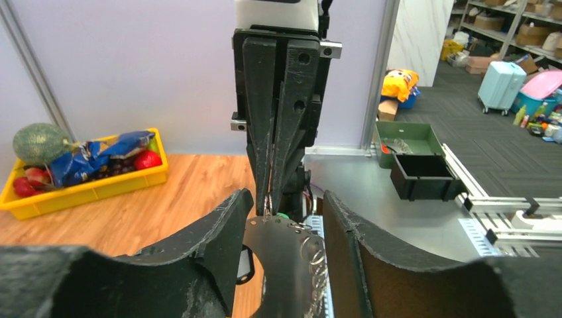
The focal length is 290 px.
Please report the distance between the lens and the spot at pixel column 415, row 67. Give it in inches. 148.6 inches
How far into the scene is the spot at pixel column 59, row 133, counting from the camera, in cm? 77.0 centimetres
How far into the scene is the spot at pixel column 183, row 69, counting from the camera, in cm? 85.2 centimetres
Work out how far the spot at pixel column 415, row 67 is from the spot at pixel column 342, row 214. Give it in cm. 423.4 centimetres
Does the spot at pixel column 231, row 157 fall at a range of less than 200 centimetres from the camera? yes
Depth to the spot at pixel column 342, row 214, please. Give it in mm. 107 millimetres
